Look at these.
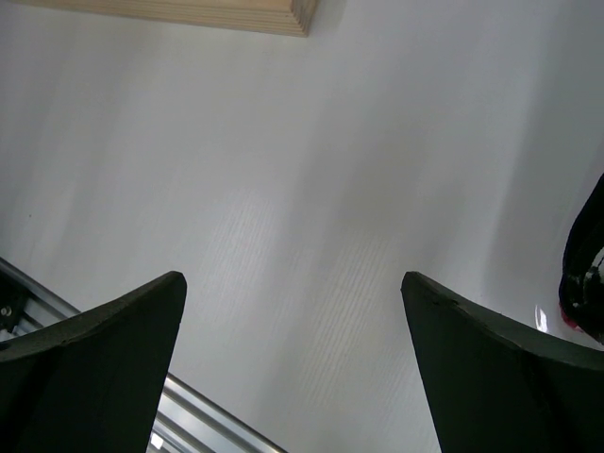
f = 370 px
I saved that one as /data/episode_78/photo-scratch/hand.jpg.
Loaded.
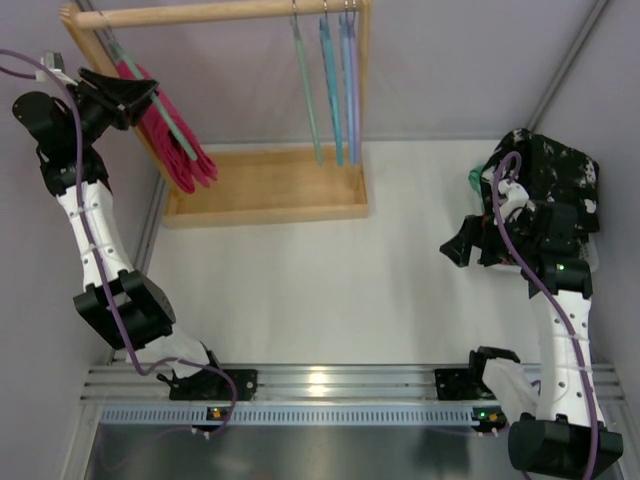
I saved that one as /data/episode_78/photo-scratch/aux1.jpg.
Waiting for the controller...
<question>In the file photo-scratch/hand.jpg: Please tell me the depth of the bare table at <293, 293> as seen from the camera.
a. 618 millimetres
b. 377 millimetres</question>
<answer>b.</answer>
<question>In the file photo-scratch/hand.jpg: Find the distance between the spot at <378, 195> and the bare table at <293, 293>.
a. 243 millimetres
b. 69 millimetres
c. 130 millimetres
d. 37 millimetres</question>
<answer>c.</answer>
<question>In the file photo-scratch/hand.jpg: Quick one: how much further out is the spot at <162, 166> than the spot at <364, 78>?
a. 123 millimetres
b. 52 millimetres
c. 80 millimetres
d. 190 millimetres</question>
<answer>c.</answer>
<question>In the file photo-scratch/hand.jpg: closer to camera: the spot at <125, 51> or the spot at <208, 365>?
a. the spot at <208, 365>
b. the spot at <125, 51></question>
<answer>a.</answer>
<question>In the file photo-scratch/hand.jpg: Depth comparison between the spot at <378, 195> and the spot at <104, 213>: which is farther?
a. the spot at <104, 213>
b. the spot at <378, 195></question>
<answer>a.</answer>
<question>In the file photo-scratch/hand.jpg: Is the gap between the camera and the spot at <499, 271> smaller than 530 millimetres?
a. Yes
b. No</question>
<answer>a.</answer>
